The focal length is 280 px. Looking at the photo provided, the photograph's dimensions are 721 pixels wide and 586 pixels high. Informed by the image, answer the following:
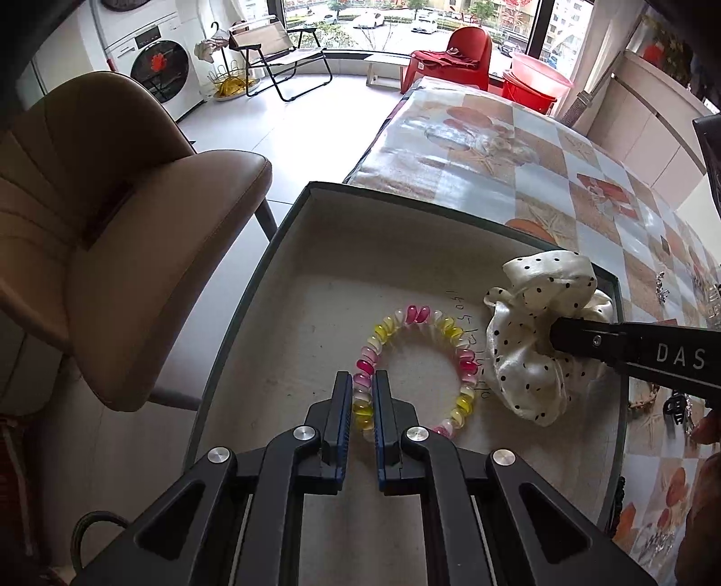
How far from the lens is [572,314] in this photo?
0.115m

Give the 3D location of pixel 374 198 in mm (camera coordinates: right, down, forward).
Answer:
(6, -63, 150)

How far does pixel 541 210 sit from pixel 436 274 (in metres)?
0.133

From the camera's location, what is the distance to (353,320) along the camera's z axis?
14.8 cm

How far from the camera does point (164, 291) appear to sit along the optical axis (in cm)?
30.3

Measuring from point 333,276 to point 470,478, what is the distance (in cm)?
12.6

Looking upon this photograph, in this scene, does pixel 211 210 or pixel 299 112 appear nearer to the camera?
pixel 211 210

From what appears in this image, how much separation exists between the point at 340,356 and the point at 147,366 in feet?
1.037

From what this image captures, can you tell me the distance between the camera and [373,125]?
116.2 cm

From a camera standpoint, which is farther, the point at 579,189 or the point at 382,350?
the point at 579,189

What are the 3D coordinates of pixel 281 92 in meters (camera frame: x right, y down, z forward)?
(-0.548, -1.437, 1.376)

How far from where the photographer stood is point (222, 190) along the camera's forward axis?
0.375m

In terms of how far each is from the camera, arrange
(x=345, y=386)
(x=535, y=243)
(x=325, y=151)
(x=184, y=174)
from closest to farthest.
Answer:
(x=345, y=386)
(x=535, y=243)
(x=184, y=174)
(x=325, y=151)

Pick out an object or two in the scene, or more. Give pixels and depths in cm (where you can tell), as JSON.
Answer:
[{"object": "scrunchie", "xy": [527, 360], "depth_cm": 11.6}, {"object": "shallow grey box", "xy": [311, 211], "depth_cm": 14.7}, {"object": "brown chair", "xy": [112, 235]}]

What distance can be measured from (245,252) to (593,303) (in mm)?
924

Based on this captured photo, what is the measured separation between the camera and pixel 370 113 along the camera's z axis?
47.98 inches

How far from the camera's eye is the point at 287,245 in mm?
134

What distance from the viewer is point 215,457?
0.201 feet
